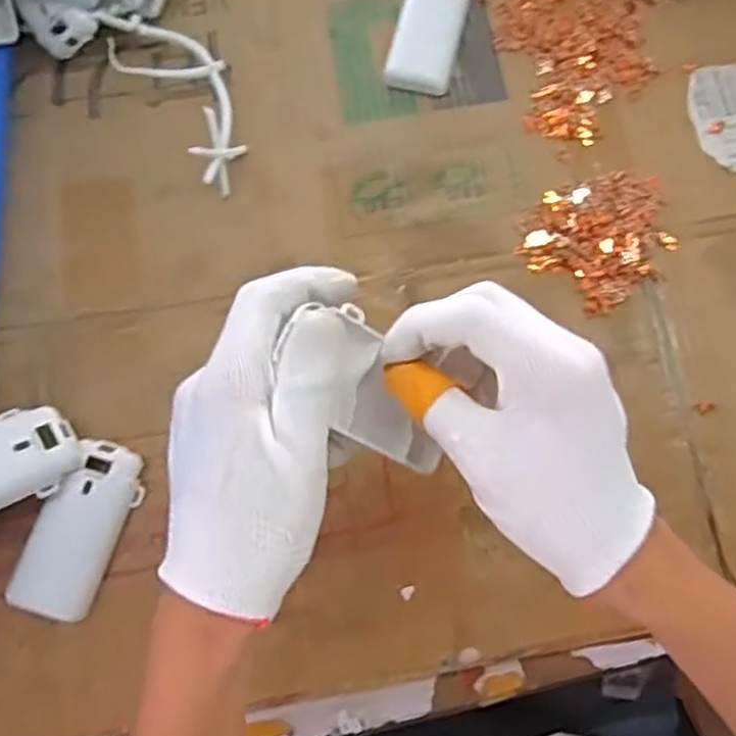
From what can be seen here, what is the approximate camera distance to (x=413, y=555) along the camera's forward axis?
46.0 cm

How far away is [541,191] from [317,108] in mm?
161

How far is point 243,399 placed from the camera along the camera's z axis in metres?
0.309

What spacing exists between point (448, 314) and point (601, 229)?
21.8 cm

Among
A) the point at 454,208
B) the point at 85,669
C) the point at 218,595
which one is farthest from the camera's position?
the point at 454,208

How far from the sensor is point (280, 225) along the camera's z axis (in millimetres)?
512

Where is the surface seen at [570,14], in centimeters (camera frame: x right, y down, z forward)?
(14.2, -24.7, 53.0)

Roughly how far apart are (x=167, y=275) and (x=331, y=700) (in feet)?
0.877

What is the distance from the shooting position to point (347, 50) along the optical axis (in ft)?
1.769

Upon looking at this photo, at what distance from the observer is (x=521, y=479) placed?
310 mm

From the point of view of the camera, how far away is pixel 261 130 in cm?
52.8

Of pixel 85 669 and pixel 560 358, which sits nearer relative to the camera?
pixel 560 358

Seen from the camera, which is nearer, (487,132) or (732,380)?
(732,380)

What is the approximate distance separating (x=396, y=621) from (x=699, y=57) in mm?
420

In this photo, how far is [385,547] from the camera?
18.21 inches

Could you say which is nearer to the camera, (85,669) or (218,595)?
(218,595)

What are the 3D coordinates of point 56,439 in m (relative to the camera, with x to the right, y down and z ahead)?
(-0.170, 0.038, 0.460)

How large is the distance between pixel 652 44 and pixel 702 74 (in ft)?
0.132

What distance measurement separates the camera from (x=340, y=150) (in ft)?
1.715

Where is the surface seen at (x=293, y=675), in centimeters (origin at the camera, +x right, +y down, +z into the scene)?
(-3.9, 16.9, 46.0)

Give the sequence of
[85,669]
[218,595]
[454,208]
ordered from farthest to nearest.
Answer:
[454,208] > [85,669] > [218,595]

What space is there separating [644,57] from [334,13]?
0.218 meters

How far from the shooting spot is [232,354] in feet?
1.042
